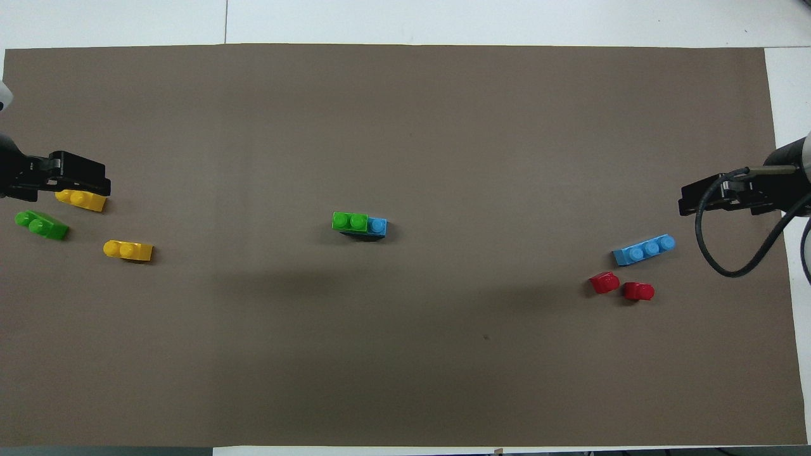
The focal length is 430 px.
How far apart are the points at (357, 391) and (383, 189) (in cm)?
39.4
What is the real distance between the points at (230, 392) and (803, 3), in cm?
140.6
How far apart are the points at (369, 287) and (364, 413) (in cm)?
23.5
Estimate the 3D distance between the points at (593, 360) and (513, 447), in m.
0.223
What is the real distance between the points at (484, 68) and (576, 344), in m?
0.580
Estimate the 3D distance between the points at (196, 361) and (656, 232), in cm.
92.0
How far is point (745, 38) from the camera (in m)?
0.907
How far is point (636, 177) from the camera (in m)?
0.875
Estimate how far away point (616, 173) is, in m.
0.872
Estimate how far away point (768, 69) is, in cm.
89.3
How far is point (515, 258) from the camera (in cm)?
85.0
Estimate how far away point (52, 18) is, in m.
0.922
